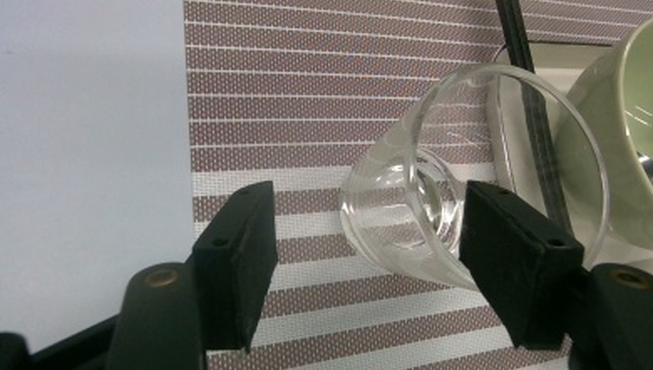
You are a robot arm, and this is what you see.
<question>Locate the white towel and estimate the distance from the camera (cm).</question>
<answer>No white towel visible.</answer>
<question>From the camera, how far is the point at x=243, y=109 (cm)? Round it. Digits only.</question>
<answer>18</answer>
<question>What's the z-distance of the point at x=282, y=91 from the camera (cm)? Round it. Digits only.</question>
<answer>18</answer>
